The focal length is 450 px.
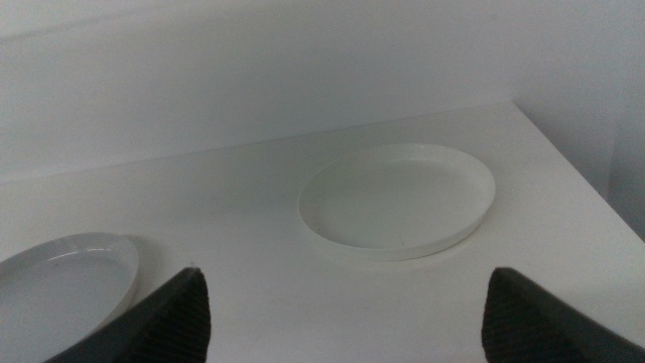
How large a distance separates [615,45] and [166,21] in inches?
21.85

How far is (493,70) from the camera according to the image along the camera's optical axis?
0.586 m

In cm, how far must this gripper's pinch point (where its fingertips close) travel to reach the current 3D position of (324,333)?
22.2

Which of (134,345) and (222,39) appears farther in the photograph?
(222,39)

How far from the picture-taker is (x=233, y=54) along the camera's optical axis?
1.903 feet

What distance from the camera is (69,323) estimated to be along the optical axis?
38.5 centimetres

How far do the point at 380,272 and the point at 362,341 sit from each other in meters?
0.069

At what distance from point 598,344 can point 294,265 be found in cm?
33.0

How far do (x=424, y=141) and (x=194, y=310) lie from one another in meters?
0.483

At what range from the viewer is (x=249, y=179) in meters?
0.557

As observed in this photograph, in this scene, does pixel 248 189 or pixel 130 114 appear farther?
pixel 130 114

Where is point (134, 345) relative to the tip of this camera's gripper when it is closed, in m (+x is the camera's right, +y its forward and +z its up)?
(-0.039, -0.039, 0.004)

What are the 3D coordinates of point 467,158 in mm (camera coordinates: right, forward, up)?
(154, 463, 25)

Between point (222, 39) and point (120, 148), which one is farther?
point (120, 148)

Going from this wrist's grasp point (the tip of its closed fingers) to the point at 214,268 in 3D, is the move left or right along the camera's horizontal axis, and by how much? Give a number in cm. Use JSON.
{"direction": "left", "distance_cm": 10.0}

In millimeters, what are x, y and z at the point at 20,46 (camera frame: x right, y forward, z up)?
(-373, 577, 173)

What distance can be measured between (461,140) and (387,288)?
0.840 ft

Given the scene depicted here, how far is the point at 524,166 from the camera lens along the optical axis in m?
0.465

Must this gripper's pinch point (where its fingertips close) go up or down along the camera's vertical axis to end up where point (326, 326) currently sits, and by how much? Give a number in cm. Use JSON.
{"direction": "down", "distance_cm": 7.2}

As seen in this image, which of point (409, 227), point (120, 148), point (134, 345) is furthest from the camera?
point (120, 148)

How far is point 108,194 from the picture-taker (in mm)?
596

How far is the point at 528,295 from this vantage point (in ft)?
0.322

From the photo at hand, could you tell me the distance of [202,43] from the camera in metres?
0.574

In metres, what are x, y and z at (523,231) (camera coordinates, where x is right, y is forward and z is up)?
(0.173, 0.380, -0.040)

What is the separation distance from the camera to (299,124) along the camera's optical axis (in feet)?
2.064

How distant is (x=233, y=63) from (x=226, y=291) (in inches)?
12.55

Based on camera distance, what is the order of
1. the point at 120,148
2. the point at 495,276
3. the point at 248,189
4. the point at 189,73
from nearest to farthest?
the point at 495,276 < the point at 248,189 < the point at 189,73 < the point at 120,148
